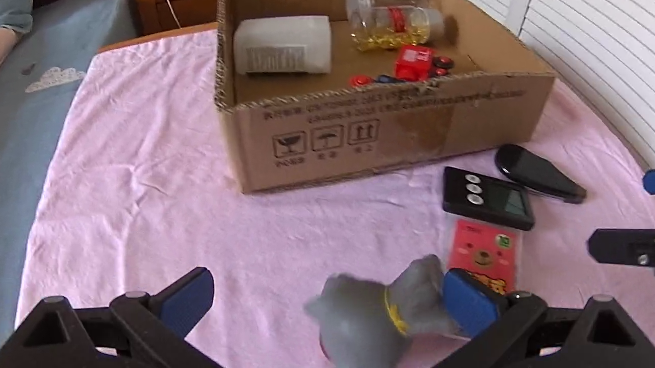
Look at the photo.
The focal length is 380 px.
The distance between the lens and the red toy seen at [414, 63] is 30 cm.
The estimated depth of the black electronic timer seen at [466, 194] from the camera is 25 cm.
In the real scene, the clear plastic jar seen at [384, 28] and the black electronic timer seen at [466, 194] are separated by 19 cm, point to point.
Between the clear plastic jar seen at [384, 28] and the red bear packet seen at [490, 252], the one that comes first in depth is the red bear packet.
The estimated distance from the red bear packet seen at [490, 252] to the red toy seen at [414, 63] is 17 cm.
